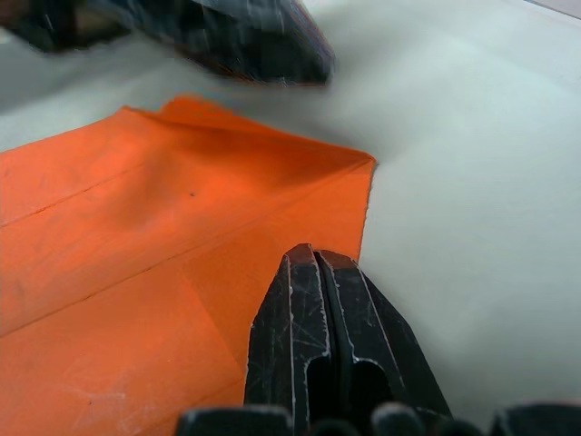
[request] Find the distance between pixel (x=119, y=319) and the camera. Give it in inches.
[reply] 3.9 inches.
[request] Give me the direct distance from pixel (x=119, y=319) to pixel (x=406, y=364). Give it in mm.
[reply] 79 millimetres.
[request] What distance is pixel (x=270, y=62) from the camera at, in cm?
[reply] 9.0 centimetres.
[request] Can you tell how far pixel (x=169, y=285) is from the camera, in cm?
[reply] 10.3 centimetres.
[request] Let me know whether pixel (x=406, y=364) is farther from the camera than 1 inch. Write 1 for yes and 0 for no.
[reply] 1
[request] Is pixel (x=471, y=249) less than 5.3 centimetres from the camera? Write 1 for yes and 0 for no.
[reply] 0
